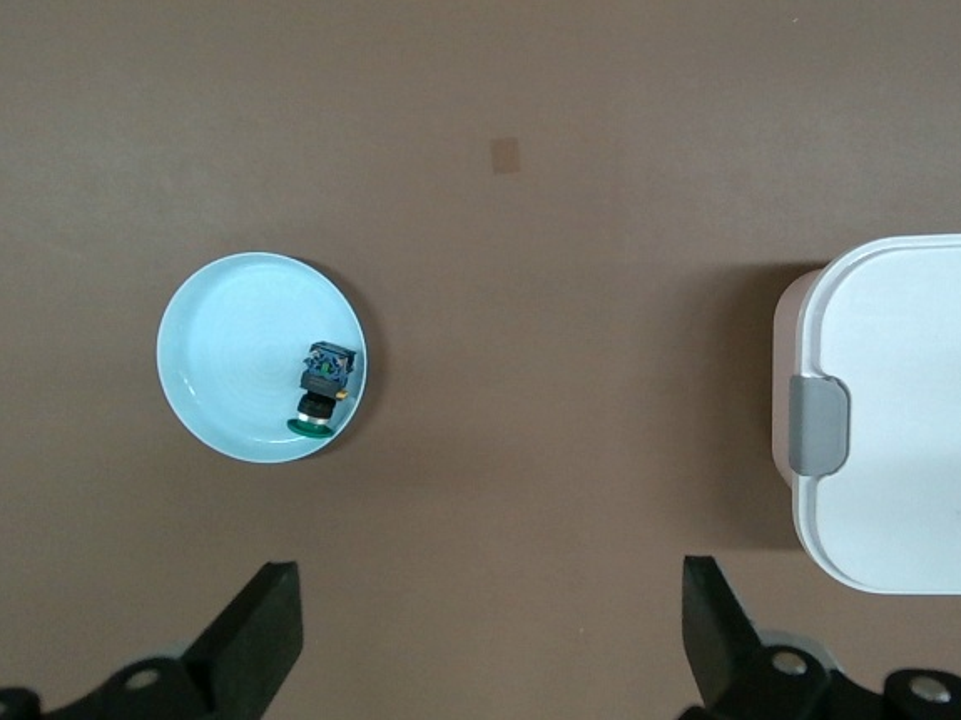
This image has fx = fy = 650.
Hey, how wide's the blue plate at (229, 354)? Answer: approx. 18.4 cm
